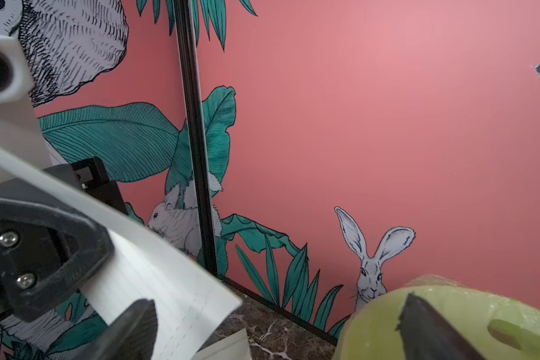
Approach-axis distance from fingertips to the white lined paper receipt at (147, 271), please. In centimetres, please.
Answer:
Approx. 2.4 centimetres
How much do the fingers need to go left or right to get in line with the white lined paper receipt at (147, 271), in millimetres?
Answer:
53 millimetres to the left
